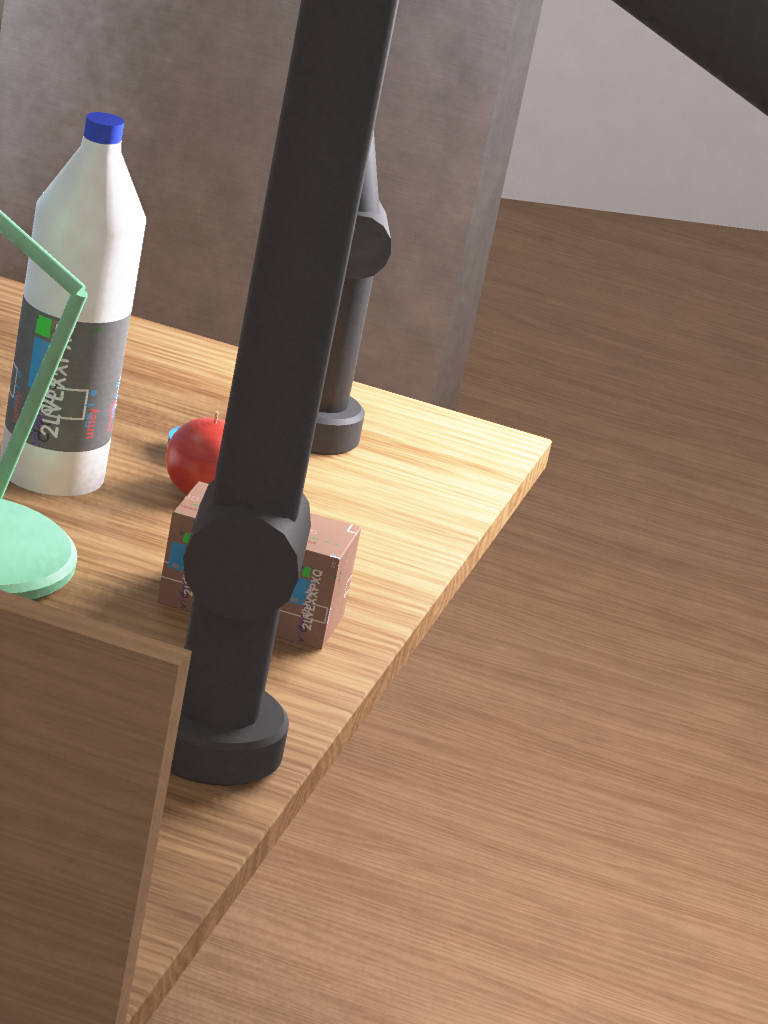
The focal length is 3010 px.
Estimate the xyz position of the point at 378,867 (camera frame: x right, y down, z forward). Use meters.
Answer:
(-0.006, 0.376, 3.187)

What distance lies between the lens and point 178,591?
2.32 m

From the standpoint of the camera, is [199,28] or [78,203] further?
[199,28]

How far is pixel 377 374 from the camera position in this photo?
4.12 m

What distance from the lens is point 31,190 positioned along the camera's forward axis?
417.9cm

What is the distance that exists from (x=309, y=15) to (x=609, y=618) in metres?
2.01

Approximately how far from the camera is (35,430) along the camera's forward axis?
244.0cm

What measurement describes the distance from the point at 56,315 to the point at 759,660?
161.5cm

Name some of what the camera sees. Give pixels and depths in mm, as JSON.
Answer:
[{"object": "bottle", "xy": [87, 375], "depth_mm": 2420}]

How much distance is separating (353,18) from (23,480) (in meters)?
0.70

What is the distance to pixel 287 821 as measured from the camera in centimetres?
211.4

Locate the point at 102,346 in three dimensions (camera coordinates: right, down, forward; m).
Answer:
(-0.226, -0.133, 2.415)

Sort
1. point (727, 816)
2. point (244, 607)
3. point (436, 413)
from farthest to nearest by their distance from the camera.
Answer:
point (727, 816)
point (436, 413)
point (244, 607)

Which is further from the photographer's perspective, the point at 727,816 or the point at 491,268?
the point at 491,268

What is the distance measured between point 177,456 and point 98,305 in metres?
0.15

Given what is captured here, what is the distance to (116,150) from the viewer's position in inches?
93.36

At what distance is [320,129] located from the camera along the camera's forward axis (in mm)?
1911

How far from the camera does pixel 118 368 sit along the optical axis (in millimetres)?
2444
